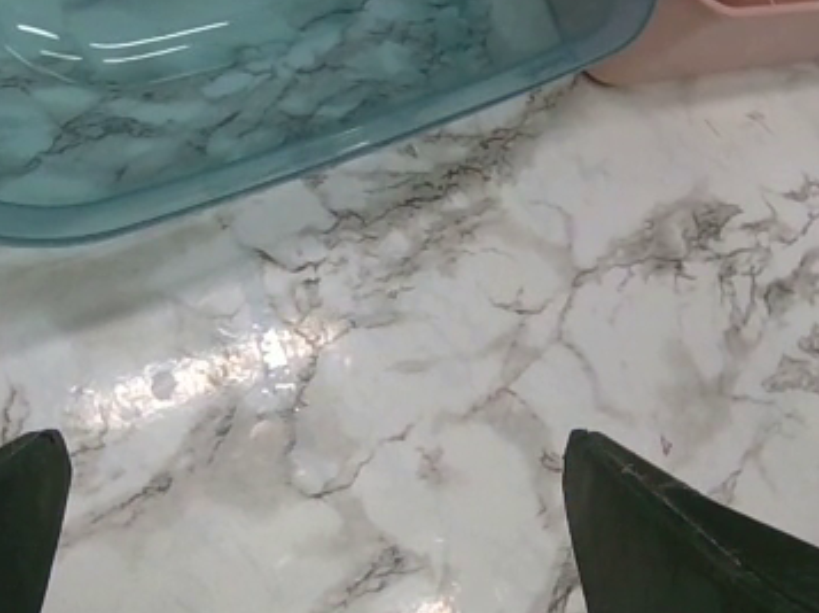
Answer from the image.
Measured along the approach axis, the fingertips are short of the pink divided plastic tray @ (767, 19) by 30.0 cm.
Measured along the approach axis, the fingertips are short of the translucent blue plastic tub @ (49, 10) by 23.7 cm.
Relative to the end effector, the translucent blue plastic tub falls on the left.
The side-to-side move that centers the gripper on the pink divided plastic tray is 20.2 cm to the right.
